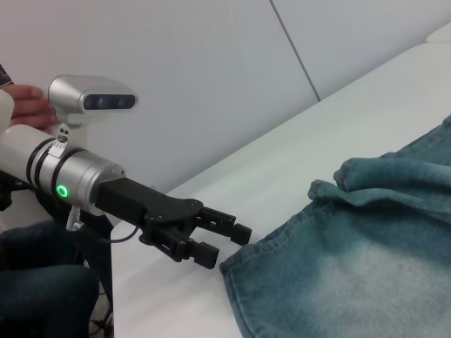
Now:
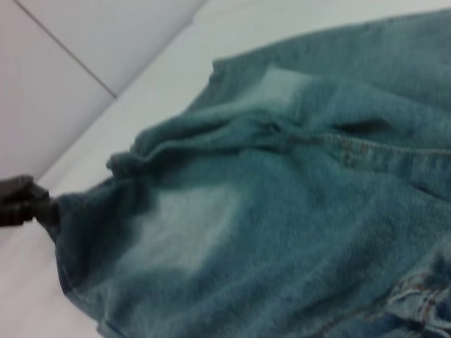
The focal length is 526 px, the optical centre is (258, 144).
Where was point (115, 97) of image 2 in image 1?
[318, 99]
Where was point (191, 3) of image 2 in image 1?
[429, 23]
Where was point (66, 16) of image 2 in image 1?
[299, 7]
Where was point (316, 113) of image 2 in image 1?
out of view
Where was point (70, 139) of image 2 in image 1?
[262, 128]
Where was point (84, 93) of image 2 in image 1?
[290, 87]
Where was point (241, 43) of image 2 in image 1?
out of view
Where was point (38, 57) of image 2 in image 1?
[261, 41]
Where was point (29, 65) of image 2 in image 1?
[250, 46]
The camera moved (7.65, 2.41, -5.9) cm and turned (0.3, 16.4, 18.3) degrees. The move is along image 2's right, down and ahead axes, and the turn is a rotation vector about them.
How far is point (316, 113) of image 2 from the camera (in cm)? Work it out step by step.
In image 1: out of view, so can't triangulate
Depth by eye: about 38.6 cm
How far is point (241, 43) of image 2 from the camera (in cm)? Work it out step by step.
In image 1: out of view, so can't triangulate
Depth by eye: about 69.9 cm
